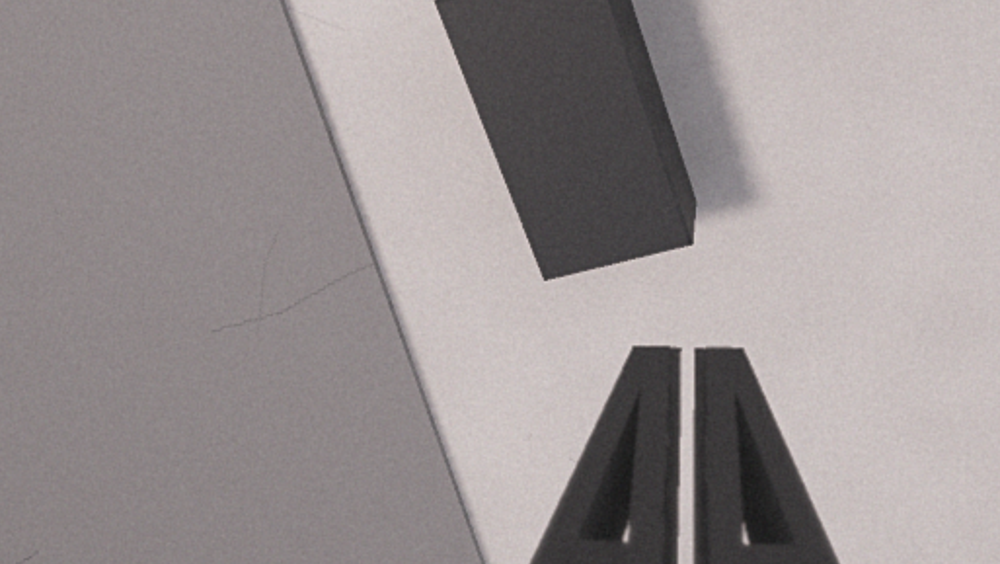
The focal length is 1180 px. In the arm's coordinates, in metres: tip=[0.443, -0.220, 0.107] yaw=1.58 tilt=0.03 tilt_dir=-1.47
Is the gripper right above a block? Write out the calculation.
Block: pixel (572, 104)
Where the gripper would land: (711, 40)
Gap right in the image: about -0.020 m
Gap up in the image: about -0.005 m
Image right, in the arm's axes = (cos(yaw), sin(yaw)) = (cos(1.58), sin(1.58)) = (-0.009, 1.000)
Image up, in the arm's axes = (-sin(yaw), cos(yaw)) = (-1.000, -0.009)
Move = gap right * image right + gap up * image up = -0.020 * (-0.009, 1.000) + (-0.005) * (-1.000, -0.009) = (0.005, -0.020) m
Target = tip + move = (0.443, -0.220) + (0.005, -0.020) = (0.448, -0.240) m
Distance to move = sqrt(0.005^2 + (-0.020)^2) = 0.021 m
Lined up (within 0.02 m)? 0.021 >= 0.02, so no
